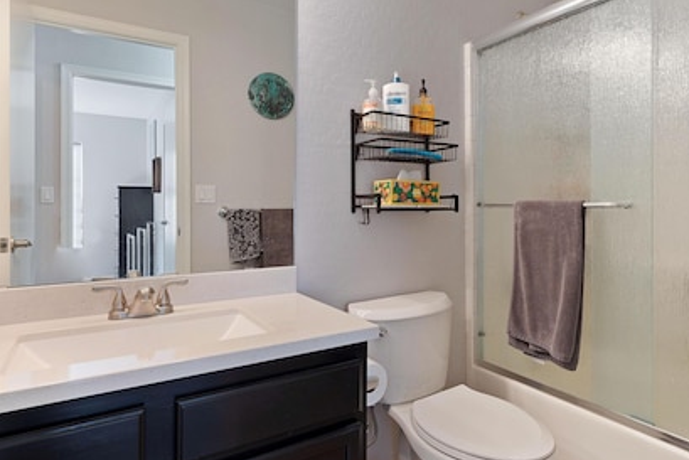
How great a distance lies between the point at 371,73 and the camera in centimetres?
171

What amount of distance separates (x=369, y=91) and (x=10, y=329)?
1186mm

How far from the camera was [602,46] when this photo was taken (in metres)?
1.48

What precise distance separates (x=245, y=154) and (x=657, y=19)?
1.36 metres

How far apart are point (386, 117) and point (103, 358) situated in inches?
42.6

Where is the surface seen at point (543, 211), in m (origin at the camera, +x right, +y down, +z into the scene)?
(0.73, -0.07, 1.61)

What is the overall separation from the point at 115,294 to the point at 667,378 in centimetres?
162

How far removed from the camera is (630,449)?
4.52 feet

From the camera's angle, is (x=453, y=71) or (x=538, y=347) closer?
(x=538, y=347)

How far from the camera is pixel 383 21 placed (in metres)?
1.73

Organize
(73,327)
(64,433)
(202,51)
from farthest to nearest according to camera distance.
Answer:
(202,51)
(73,327)
(64,433)

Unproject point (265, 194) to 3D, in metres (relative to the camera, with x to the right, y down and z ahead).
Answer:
(-0.24, -0.11, 1.55)

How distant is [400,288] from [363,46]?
0.91 metres

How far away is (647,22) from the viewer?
134cm

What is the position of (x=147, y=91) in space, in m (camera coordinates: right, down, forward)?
(-0.54, -0.39, 1.42)

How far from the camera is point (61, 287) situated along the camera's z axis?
1.31m

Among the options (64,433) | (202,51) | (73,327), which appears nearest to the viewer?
(64,433)

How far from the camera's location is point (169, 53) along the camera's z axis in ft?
4.72

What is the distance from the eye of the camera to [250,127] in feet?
5.03

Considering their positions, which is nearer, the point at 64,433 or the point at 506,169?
the point at 64,433

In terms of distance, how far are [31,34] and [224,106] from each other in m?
0.47

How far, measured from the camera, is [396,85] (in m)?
1.62
